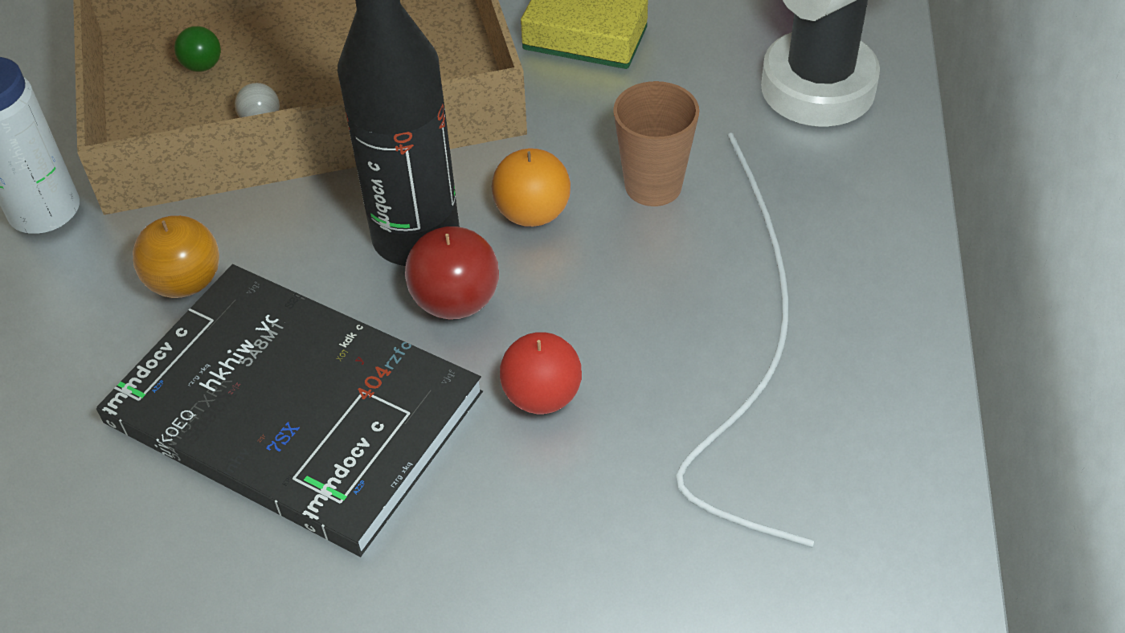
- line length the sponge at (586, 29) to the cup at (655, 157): 0.21 m
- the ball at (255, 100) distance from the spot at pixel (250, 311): 0.23 m
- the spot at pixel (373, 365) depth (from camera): 1.03 m
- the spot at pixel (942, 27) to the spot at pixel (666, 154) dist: 0.61 m
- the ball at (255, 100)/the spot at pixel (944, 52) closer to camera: the ball at (255, 100)
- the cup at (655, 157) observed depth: 1.10 m
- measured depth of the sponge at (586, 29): 1.25 m
